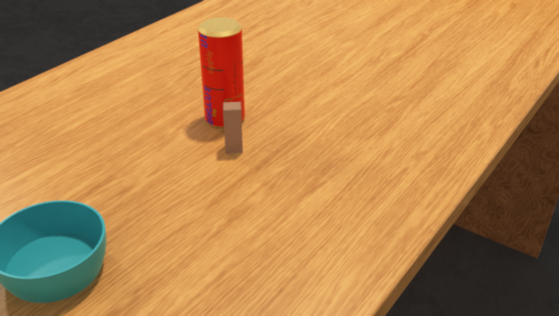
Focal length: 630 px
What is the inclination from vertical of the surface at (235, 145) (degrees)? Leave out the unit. 0
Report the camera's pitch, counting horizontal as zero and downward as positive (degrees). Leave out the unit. 35
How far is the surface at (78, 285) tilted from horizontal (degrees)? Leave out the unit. 72
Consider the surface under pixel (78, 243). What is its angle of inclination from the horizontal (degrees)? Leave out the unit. 0
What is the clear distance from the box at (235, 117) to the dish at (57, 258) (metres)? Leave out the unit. 0.193
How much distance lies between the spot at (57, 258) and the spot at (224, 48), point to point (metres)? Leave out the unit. 0.305
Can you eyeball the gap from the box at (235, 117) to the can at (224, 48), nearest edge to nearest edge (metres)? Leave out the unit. 0.035
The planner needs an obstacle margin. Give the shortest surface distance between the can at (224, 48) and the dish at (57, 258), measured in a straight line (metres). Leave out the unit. 0.231
